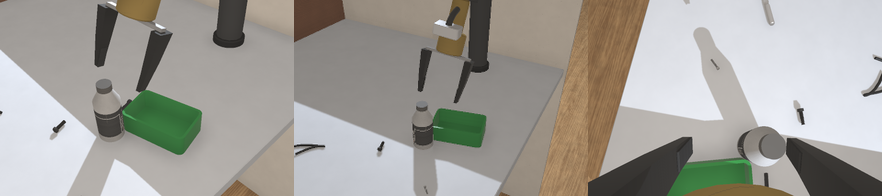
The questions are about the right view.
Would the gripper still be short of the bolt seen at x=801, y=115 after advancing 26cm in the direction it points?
No.

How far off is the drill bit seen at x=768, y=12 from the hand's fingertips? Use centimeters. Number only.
32.3

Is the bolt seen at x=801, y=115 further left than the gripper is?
No.

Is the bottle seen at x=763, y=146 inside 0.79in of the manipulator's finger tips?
No.

